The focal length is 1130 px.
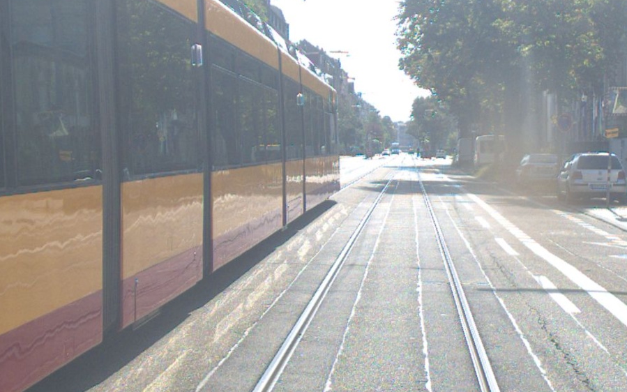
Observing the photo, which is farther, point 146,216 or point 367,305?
point 367,305

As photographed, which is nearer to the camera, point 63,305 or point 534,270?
point 63,305

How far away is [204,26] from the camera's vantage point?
10665 mm

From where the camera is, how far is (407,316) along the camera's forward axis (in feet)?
33.1

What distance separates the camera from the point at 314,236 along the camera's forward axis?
1896cm

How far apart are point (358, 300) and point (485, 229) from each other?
35.4ft

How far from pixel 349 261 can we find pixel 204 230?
450cm

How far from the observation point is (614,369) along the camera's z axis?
7789mm

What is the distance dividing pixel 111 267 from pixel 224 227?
4427mm

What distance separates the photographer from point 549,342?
345 inches

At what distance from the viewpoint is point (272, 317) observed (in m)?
10.0

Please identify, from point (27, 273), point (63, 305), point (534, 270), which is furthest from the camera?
point (534, 270)

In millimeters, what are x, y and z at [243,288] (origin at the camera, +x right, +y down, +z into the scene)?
(-733, 929, 12063)

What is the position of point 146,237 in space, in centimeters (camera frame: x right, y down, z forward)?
(-120, 28, 823)

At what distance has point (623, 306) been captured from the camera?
10.8 metres

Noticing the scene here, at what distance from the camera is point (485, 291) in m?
11.9

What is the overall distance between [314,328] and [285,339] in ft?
1.87

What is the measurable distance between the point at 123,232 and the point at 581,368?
10.7 feet

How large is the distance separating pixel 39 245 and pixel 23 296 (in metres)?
0.34

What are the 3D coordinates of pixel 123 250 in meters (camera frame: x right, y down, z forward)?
(-1.24, 0.33, 7.53)

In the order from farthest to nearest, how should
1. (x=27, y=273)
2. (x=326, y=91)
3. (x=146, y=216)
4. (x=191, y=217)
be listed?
(x=326, y=91) → (x=191, y=217) → (x=146, y=216) → (x=27, y=273)

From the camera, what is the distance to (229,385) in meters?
7.26

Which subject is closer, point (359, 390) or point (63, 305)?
point (63, 305)
